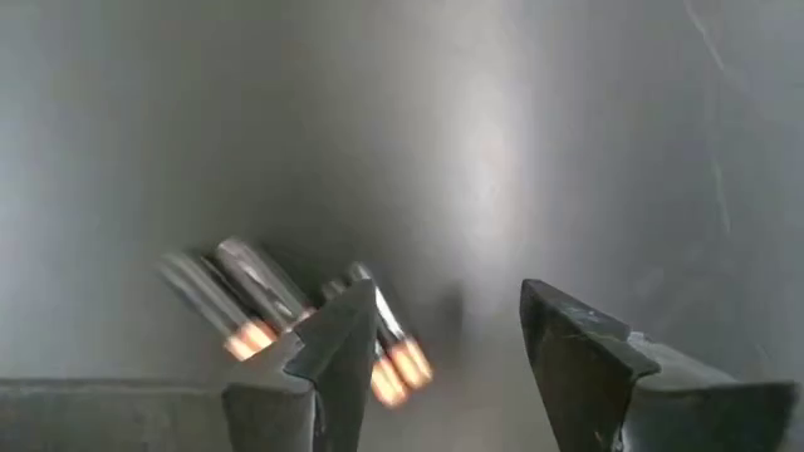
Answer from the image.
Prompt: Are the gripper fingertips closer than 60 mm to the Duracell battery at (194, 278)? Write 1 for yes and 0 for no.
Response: 0

